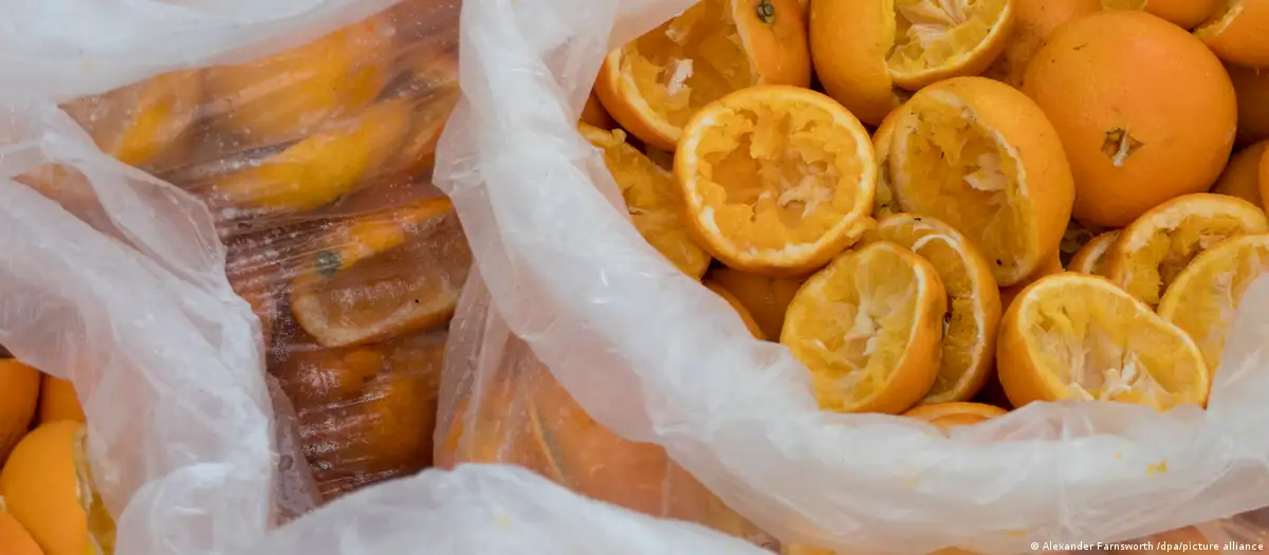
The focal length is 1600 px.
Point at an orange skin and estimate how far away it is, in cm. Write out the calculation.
Location: (1137, 102)
Endpoints: (1081, 20), (1180, 192)
Apparent span = √((1180 − 1081)² + (192 − 20)²) = 198 px
Physical span ≈ 7.0 cm
Depth = focal length × physical span / apparent span = 1600 × 7.0 / 198 = 56.6 cm
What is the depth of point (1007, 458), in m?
0.475
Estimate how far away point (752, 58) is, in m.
0.586
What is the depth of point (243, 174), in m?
0.549
